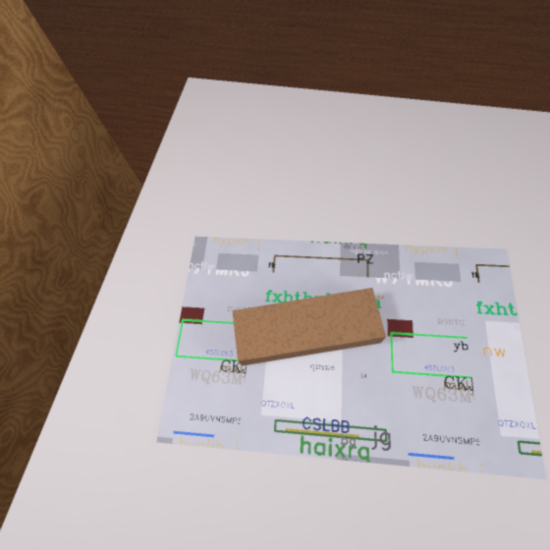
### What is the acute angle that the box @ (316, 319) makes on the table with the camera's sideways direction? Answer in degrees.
About 9 deg.

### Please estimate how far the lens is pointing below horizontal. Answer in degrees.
About 67 deg.

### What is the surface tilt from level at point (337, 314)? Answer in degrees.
About 0 deg.

